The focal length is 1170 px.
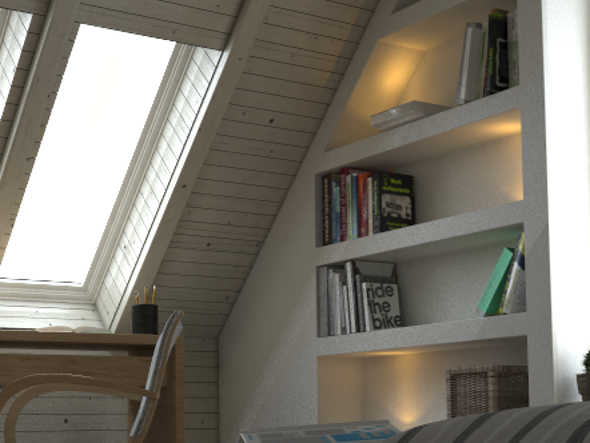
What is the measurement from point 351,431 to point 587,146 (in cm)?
203

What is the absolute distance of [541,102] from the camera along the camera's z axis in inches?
131

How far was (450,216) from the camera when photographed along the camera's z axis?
3.59m

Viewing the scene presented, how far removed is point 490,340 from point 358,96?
3.51 feet

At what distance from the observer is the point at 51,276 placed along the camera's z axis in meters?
4.49

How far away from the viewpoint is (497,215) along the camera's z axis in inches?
135

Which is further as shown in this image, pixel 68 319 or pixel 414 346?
pixel 68 319

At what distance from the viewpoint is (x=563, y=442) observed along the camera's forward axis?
2.37 feet

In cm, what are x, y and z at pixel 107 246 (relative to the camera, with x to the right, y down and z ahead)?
(-70, 10, 442)

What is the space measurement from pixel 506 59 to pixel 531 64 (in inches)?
5.9

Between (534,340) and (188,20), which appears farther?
(188,20)

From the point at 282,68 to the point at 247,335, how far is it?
1.09 metres

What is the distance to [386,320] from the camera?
13.0 feet

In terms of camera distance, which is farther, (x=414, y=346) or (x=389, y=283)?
(x=389, y=283)

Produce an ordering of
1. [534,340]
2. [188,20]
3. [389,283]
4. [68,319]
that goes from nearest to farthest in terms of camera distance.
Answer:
[534,340], [188,20], [389,283], [68,319]

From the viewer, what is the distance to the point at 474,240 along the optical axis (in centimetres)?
365

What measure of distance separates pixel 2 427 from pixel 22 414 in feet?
0.29

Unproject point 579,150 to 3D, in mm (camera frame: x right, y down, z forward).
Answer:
(813, -202, 3360)

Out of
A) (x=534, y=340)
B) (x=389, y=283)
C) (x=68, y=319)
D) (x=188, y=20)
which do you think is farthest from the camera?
(x=68, y=319)

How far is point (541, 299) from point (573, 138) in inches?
18.8

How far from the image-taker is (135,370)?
3.93 meters

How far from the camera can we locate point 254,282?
4.51 meters

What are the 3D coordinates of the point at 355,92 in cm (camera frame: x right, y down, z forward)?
(21, -44, 409)
